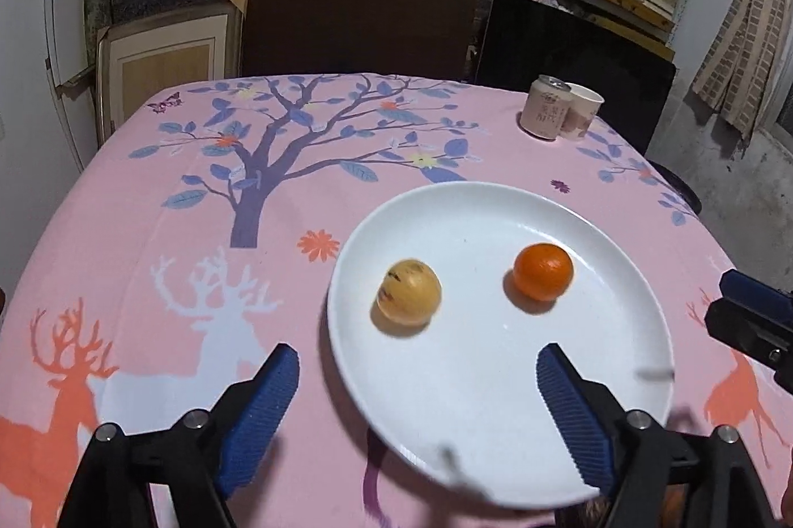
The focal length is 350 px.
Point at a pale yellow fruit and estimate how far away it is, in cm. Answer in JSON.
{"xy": [410, 287], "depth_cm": 20.3}
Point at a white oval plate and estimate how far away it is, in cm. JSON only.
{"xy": [448, 394], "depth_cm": 19.9}
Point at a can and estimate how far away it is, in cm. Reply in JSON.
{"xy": [546, 106], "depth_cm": 45.3}
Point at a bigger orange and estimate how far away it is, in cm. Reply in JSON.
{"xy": [542, 266], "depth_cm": 23.4}
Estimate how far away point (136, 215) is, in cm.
24.3
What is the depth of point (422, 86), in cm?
53.4
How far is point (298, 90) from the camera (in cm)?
46.0
